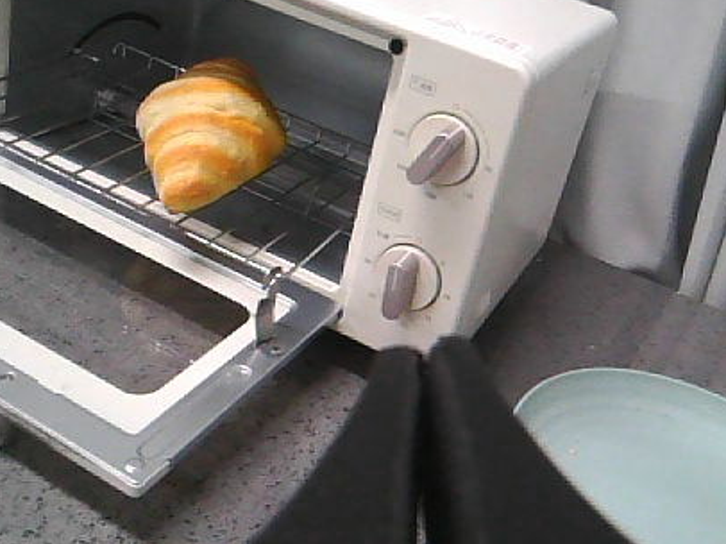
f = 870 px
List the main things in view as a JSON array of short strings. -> ["toaster oven", "croissant", "wire rack", "control knobs", "pale green dish", "countertop", "gripper fingers"]
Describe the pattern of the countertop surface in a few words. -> Grey with dark speckles
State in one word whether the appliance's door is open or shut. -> Open
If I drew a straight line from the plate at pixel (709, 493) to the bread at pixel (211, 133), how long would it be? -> Approximately 33.8 centimetres.
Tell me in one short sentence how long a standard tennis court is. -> A standard tennis court is 23.77 metres (78 feet) long.
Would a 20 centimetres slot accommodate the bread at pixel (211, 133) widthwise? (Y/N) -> Y
